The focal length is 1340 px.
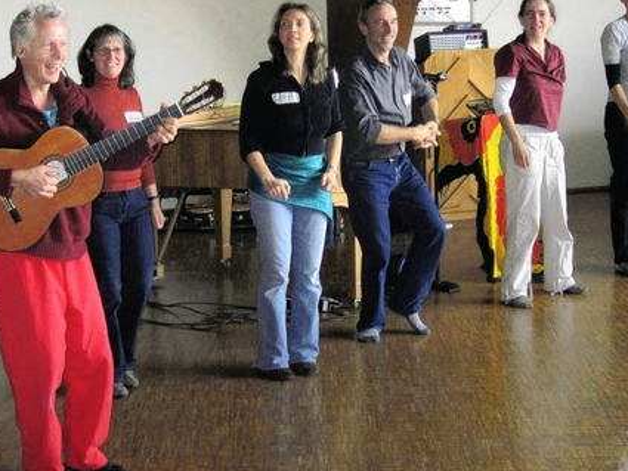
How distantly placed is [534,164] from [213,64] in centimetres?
380

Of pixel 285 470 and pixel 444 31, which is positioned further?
pixel 444 31

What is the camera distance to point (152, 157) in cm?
405

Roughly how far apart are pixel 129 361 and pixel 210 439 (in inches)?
31.0

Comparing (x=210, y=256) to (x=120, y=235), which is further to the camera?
(x=210, y=256)

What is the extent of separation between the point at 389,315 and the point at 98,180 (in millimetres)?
2588

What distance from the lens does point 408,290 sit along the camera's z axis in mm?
5622

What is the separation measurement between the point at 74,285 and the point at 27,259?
15 centimetres

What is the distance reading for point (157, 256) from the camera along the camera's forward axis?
732cm

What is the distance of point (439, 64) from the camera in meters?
8.93

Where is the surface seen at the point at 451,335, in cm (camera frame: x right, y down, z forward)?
(57, 42, 561)

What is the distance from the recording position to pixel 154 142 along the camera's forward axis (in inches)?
154

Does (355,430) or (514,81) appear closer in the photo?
(355,430)

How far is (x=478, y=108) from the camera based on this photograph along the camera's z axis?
23.7 ft

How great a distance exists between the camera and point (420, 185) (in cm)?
553

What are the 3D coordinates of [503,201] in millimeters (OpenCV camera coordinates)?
(956, -172, 6781)

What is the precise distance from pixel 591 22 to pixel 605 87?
538mm

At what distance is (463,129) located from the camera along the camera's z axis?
6.86 m

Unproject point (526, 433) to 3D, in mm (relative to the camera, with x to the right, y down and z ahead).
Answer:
(669, 622, 4213)

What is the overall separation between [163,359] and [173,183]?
1.68 metres

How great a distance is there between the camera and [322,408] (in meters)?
4.58

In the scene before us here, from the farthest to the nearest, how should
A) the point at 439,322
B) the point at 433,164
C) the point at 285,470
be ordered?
the point at 433,164, the point at 439,322, the point at 285,470

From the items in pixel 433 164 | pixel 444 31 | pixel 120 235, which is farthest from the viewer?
pixel 444 31
